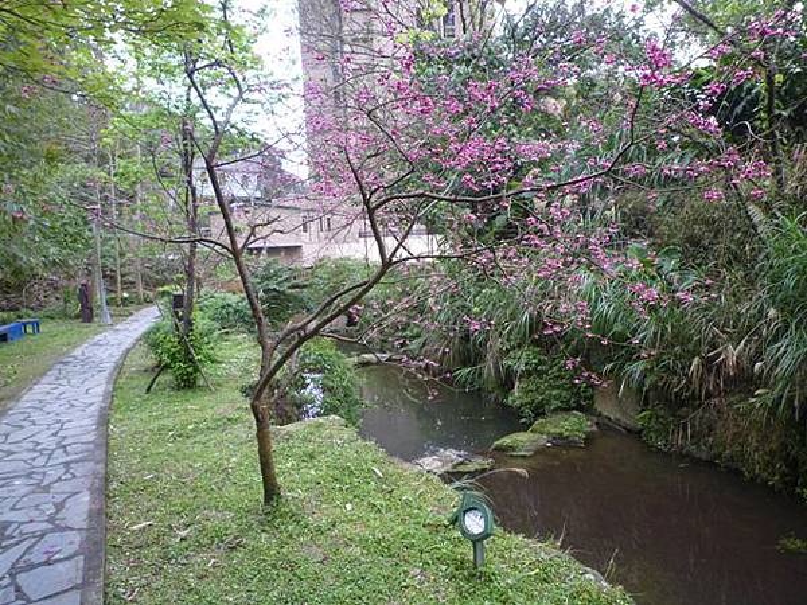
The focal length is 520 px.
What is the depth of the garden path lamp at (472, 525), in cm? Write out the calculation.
Edge pixels: (464, 491), (478, 568)
Actual span ≈ 36.0 cm
Span in pixels = √((478 - 464)² + (568 - 491)²) = 78 px
Depth = focal length × actual span / span in pixels = 520 × 36.0 / 78 = 240.0 cm
